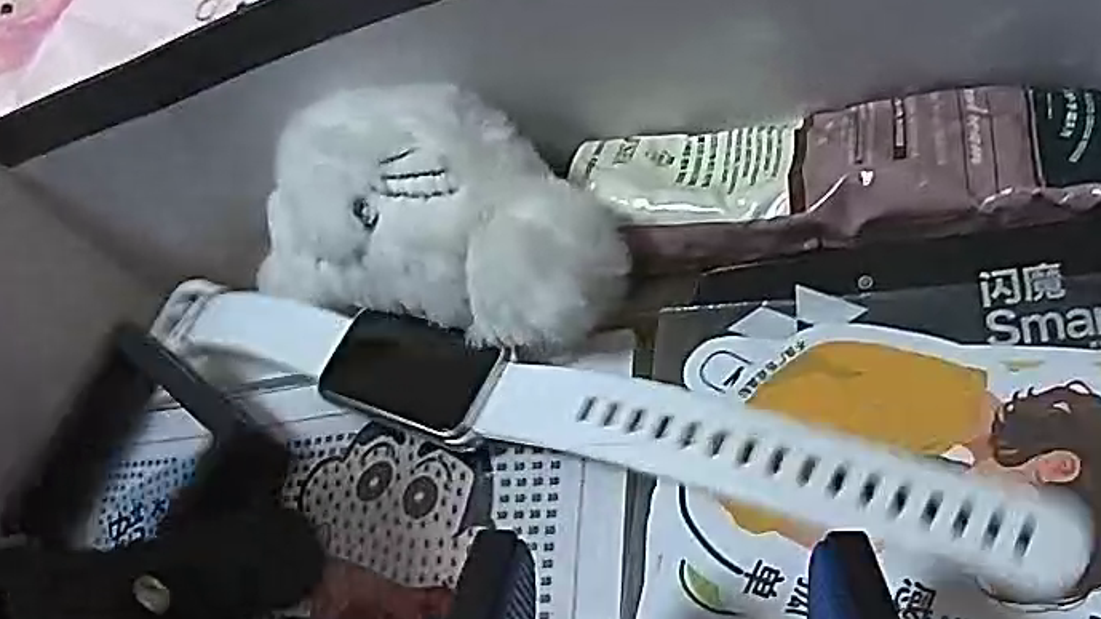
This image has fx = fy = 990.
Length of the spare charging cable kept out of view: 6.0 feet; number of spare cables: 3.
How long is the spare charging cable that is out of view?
The spare charging cable is 6.0 feet long.
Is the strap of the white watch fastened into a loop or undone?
The strap is undone and laid out open.
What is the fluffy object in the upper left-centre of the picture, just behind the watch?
A white plush toy
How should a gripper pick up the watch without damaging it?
Grip it gently by the strap or the edges of its case, and avoid pressing on the screen.
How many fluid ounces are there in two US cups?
16 fluid ounces
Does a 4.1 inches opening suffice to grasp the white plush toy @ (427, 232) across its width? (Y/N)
Y.
